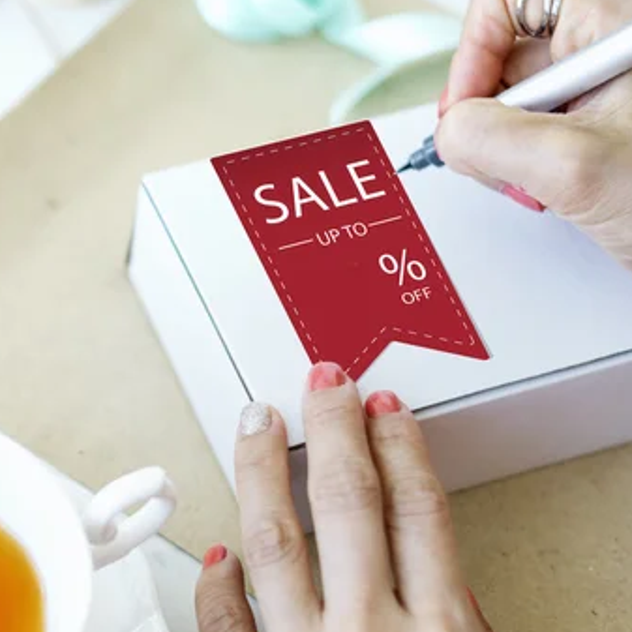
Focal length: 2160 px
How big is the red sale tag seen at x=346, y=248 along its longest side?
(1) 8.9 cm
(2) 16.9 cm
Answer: 1
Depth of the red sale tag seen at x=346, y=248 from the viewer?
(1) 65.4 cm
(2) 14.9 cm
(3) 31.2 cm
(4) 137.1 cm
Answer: 1
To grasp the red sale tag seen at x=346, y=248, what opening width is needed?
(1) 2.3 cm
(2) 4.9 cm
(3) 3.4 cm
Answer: 2
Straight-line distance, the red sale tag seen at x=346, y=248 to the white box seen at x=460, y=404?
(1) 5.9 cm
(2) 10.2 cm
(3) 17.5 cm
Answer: 1
